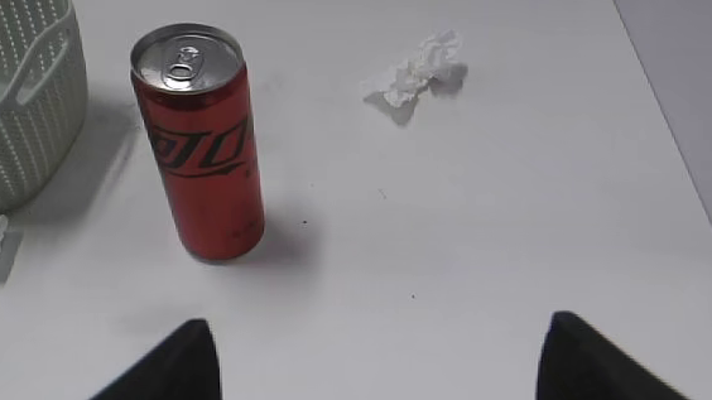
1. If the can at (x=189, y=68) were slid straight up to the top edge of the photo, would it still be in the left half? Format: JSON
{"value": "yes"}
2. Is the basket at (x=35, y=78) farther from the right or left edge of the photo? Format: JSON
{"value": "right"}
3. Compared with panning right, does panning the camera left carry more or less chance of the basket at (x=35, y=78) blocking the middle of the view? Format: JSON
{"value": "more"}
